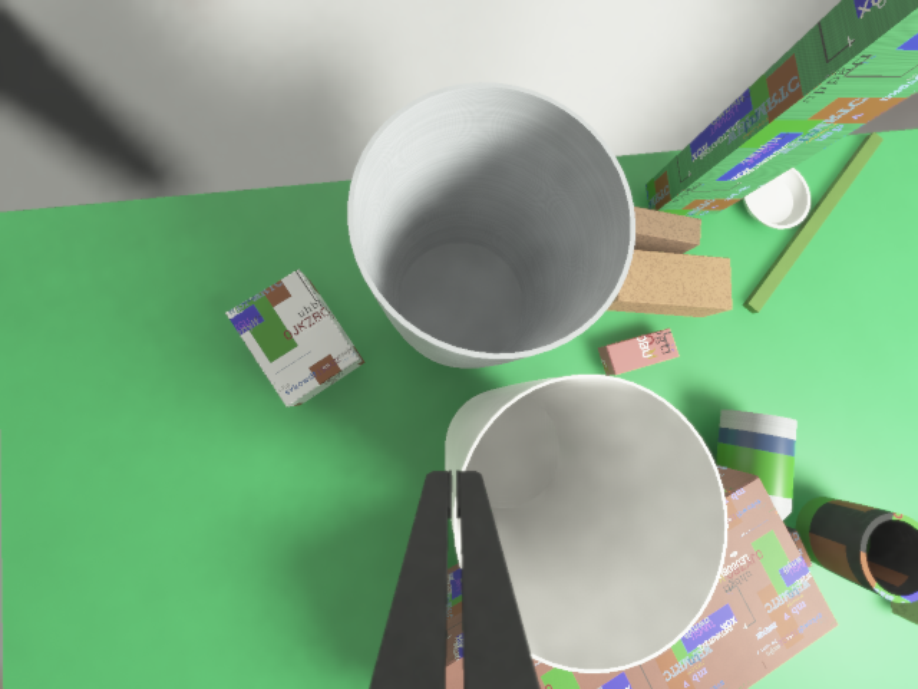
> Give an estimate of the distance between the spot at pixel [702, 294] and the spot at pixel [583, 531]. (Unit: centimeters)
Approx. 21 centimetres.
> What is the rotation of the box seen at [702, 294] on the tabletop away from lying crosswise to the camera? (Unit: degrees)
Approx. 3°.
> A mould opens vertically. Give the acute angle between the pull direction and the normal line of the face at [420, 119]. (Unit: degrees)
Approx. 90°.
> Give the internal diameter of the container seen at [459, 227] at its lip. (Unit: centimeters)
Approx. 12 centimetres.
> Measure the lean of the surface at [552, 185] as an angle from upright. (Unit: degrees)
Approx. 1°.
